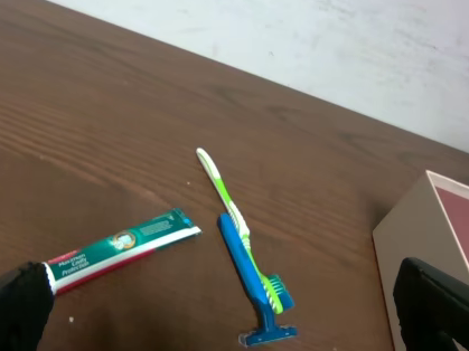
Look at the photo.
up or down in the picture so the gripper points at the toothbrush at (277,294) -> Camera frame says down.
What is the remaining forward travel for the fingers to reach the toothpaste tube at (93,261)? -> 112 mm or so.
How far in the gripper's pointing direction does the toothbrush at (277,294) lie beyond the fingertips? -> Still 126 mm.
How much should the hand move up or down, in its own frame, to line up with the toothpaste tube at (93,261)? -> You'd move 98 mm down.
